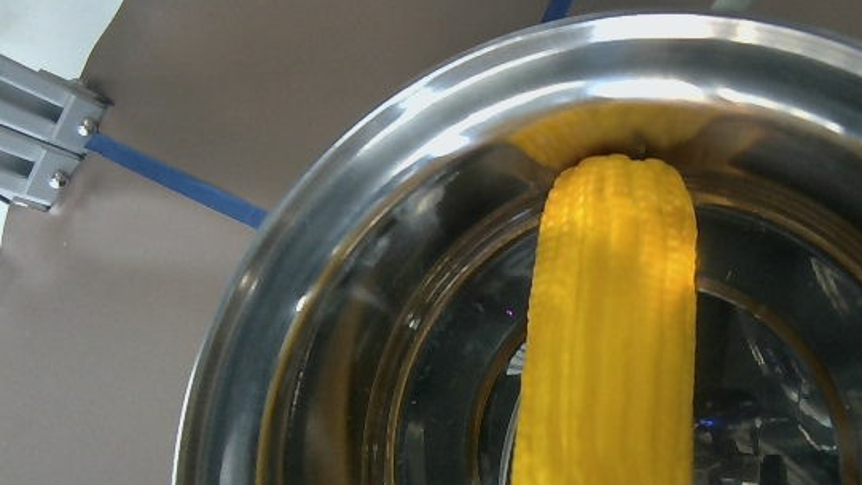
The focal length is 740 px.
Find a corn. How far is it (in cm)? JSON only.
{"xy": [603, 449], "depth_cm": 18.7}
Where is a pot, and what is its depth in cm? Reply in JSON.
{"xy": [854, 185], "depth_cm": 19.7}
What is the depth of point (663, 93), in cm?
19.8
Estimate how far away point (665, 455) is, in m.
0.188
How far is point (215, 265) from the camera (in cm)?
36.0
